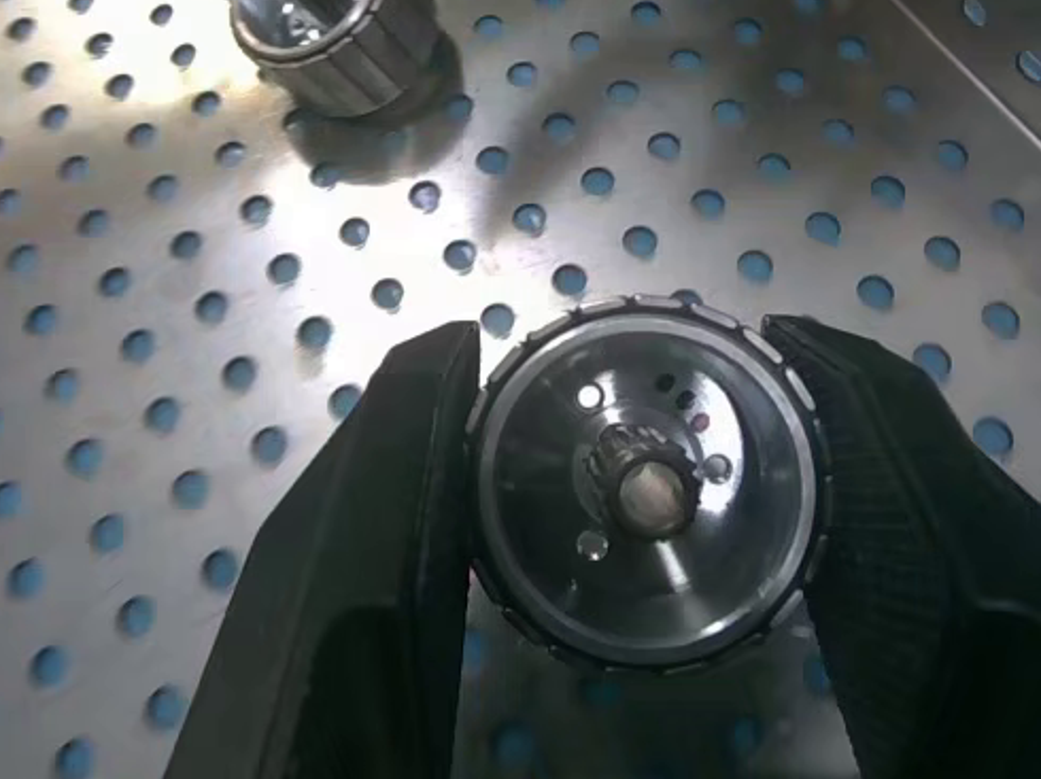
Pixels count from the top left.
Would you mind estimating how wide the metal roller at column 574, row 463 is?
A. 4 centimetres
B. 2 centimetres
A. 4 centimetres
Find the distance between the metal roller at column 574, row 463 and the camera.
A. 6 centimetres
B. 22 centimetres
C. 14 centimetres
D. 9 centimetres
D. 9 centimetres
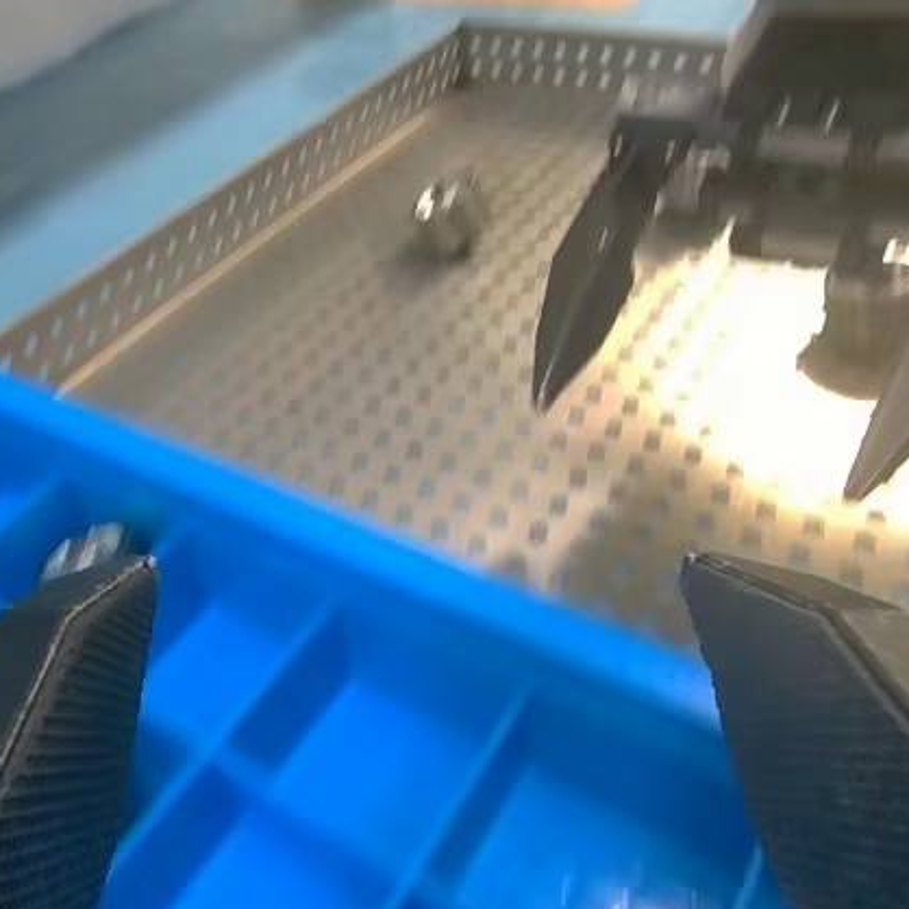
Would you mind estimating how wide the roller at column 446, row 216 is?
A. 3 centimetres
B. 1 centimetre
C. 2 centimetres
A. 3 centimetres
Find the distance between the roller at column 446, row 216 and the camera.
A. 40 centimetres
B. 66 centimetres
A. 40 centimetres
